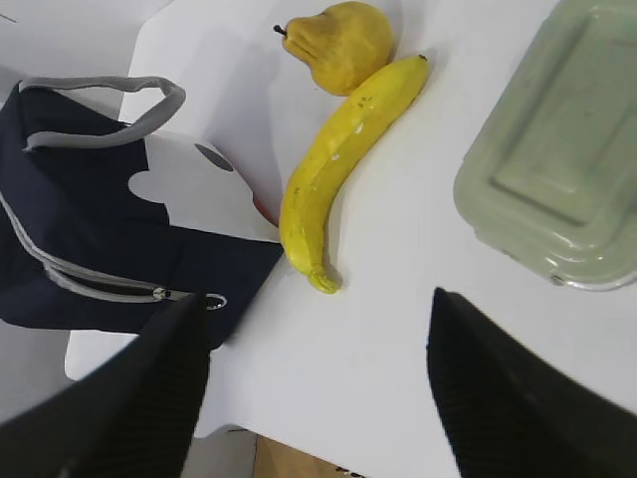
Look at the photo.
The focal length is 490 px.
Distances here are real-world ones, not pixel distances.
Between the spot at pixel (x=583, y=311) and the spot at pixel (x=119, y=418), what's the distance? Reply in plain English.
roughly 10.1 inches
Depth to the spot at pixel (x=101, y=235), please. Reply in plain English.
The depth is 13.7 inches.
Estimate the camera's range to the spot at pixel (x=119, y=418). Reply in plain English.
About 2.8 inches.
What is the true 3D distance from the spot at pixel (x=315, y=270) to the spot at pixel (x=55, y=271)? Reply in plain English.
It comes to 7.3 inches.
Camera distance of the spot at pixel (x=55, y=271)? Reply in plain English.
Its depth is about 13.5 inches.
